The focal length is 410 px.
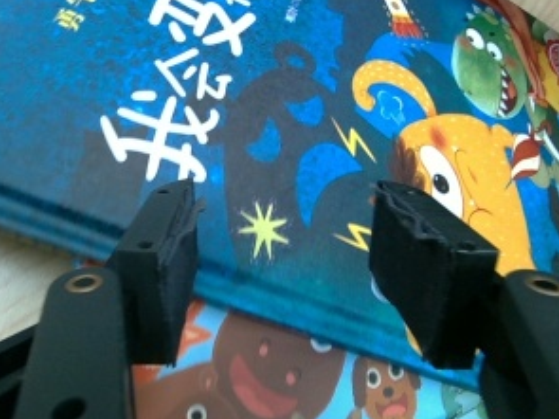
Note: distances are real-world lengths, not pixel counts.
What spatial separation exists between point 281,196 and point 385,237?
45 millimetres

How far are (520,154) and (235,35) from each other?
14.4cm

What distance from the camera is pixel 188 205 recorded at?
0.298ft

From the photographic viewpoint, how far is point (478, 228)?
0.563ft

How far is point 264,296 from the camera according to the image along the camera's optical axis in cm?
12.3

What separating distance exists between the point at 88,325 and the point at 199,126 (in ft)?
0.274

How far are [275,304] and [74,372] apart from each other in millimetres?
78

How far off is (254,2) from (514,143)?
0.137 meters

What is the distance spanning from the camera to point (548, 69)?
0.241 meters

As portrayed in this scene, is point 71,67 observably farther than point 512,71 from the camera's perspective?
No

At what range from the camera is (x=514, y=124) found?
0.208 m

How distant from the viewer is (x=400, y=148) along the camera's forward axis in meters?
0.167

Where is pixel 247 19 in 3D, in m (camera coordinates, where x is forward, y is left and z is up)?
(0.153, 0.012, 0.071)

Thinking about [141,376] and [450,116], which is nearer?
[141,376]

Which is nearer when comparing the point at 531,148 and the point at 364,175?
the point at 364,175

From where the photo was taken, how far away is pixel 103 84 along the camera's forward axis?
4.71 inches

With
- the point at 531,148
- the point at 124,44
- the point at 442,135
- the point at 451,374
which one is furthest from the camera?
the point at 531,148

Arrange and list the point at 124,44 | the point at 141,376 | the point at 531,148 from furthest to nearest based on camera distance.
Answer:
the point at 531,148, the point at 124,44, the point at 141,376

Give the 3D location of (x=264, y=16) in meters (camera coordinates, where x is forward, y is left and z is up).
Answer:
(0.157, 0.006, 0.074)

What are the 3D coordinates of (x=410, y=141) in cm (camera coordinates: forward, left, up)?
(17.1, -5.2, 2.8)

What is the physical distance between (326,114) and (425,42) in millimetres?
79

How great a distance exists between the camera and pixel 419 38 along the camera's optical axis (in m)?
0.197

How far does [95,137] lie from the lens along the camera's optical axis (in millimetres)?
114
